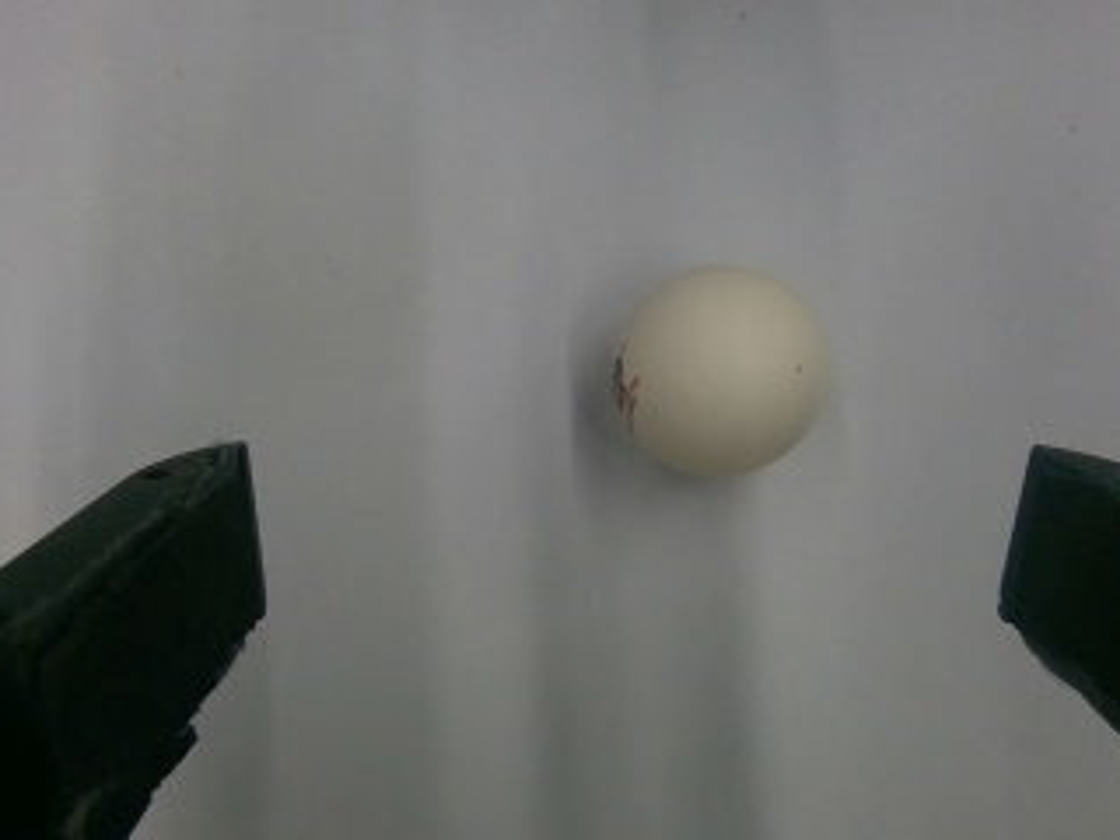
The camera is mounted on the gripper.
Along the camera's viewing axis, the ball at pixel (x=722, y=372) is 133 mm out.
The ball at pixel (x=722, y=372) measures 39 mm across.
